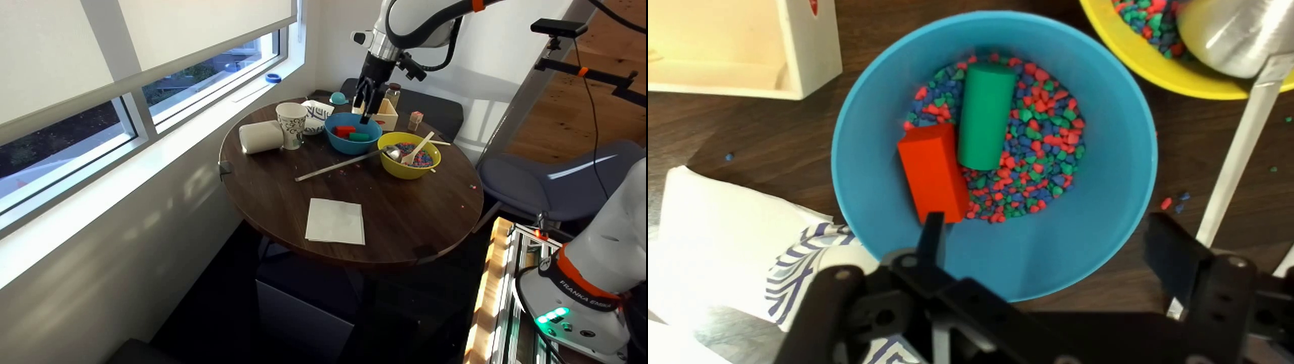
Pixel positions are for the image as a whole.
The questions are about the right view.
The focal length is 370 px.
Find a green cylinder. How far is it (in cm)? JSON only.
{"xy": [986, 118], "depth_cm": 21.8}
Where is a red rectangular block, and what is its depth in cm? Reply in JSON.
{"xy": [933, 174], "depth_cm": 22.9}
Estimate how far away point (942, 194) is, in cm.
23.4
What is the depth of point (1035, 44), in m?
0.19
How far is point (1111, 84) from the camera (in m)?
0.19
